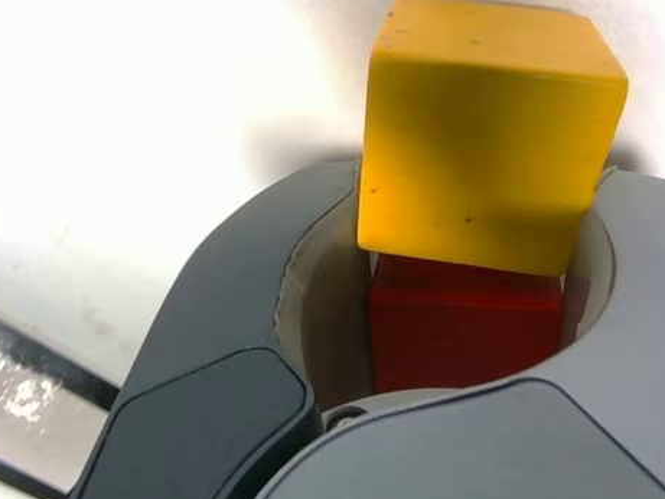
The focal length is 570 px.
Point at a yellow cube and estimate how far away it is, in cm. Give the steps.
Pixel: (495, 103)
Edges: (367, 118), (607, 150)
Size in the image = √((607 - 367)² + (150 - 118)²) = 242 px
True size ≈ 3.9 cm
Depth = focal length · true size / size in the image = 570 · 3.9 / 242 = 9.2 cm
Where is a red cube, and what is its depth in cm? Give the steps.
Pixel: (453, 326)
Edges: (371, 323), (560, 323)
Size in the image = 560 - 371 = 189 px
True size ≈ 3.7 cm
Depth = focal length · true size / size in the image = 570 · 3.7 / 189 = 11.2 cm
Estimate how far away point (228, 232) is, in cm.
9.9
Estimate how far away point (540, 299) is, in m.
0.110
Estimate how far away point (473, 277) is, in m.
0.114
